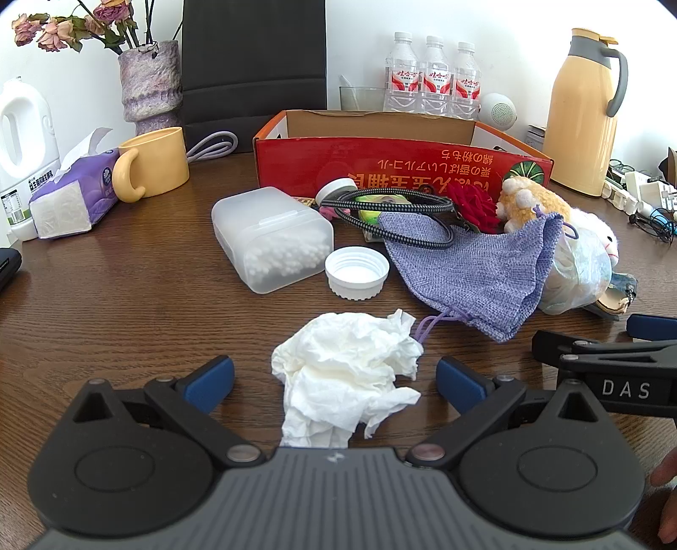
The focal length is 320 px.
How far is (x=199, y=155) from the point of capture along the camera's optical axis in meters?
0.450

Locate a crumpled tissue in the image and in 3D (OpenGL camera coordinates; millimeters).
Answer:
(351, 368), at (6, -35, -129)

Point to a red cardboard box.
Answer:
(394,169)

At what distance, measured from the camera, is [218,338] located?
17.6cm

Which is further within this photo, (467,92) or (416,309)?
(467,92)

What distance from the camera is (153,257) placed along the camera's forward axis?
0.807 feet

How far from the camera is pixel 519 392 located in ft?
0.264

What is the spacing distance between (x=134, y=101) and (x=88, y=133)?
0.918 ft

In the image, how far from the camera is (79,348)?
0.160 meters

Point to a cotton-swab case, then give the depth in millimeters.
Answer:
(271,237), 197 millimeters

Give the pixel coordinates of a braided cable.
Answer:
(402, 207)

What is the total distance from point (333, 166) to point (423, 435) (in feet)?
0.821

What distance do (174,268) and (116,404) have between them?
0.184 metres

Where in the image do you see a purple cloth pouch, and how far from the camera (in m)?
(470, 271), 0.191 m

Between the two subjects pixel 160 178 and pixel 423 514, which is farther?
pixel 160 178

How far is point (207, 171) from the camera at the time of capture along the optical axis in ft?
1.422

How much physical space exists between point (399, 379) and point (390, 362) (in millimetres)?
25

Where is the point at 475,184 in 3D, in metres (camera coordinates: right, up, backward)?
(0.147, 0.106, -0.302)

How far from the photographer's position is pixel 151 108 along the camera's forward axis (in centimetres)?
44.3

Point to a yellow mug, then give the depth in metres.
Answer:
(157, 163), 0.341 metres

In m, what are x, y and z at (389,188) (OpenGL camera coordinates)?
(0.051, 0.093, -0.297)

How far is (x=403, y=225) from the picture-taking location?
0.234 metres
